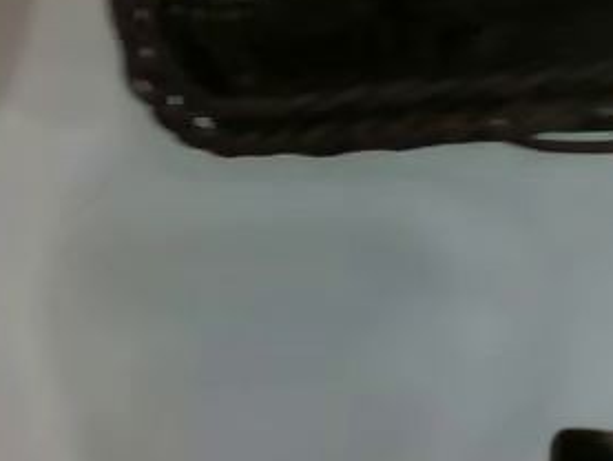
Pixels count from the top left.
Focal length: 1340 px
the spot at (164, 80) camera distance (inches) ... 14.5
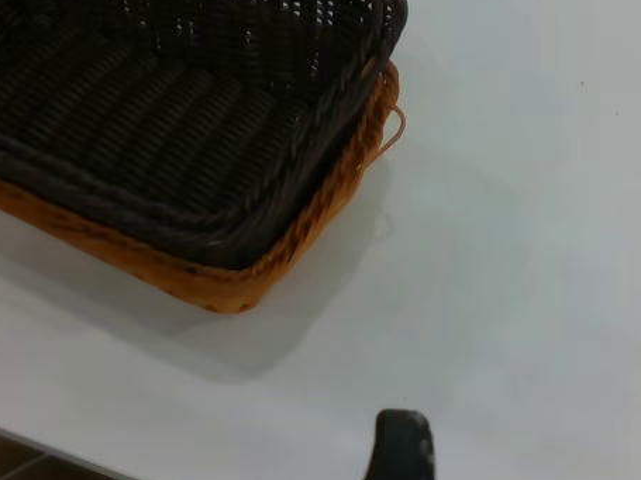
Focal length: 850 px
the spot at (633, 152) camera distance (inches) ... 23.7
